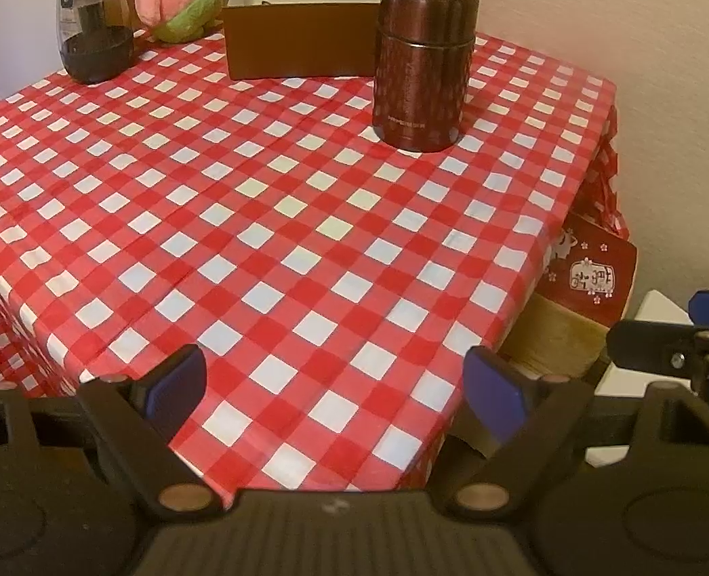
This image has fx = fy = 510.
Comparing the point at (616, 47) and the point at (384, 547), the more distant object is the point at (616, 47).
Relative to the camera, the point at (257, 421) sits at a depth of 357 mm.
The camera sees the point at (581, 244) at a depth of 831 mm.
The range from the camera to the point at (128, 335) is 395 mm.
Looking through the camera, the point at (384, 328) is about 420 mm away.
The distance from the point at (581, 244) to the point at (384, 328) is 567 mm.
